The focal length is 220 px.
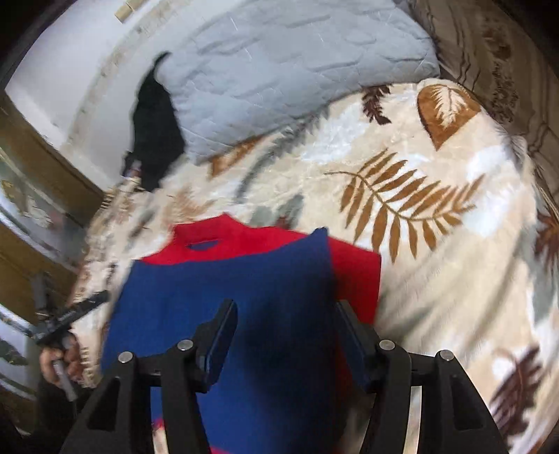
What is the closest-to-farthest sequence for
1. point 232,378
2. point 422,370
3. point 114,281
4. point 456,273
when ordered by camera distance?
1. point 422,370
2. point 456,273
3. point 232,378
4. point 114,281

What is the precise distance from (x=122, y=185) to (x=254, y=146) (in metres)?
0.617

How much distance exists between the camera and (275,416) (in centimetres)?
12.6

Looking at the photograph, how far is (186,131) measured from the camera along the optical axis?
0.370 metres

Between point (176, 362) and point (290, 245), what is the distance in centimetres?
15.7

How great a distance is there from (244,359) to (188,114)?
0.449 metres

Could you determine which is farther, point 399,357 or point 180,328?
point 180,328

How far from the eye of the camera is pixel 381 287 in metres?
0.164

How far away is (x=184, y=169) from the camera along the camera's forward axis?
488mm

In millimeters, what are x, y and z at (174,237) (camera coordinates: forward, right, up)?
(311, -173, 12)

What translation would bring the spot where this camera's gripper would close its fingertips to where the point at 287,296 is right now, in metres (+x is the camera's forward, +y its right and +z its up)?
(0.043, 0.002, -0.005)

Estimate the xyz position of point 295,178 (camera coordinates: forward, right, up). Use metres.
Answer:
(0.281, 0.016, 0.091)

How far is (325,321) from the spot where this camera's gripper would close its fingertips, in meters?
0.044

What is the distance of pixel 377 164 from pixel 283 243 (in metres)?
0.144

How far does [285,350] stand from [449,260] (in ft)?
0.476

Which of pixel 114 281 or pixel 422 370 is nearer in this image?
pixel 422 370

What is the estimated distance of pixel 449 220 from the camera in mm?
153

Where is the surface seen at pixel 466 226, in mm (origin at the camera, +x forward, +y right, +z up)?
(130, 153, 16)

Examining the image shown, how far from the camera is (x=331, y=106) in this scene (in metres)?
0.303

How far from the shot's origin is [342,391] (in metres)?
0.124

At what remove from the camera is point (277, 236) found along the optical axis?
0.231m

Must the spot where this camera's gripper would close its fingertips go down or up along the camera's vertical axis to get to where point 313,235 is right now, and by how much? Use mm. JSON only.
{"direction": "up", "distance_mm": 46}

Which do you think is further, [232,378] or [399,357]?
[232,378]

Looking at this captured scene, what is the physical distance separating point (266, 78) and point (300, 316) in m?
0.375

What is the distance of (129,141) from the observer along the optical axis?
84.1 centimetres

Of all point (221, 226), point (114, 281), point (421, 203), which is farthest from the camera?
point (114, 281)

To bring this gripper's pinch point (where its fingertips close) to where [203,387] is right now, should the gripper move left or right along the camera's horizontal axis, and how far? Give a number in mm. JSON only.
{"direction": "left", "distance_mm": 31}
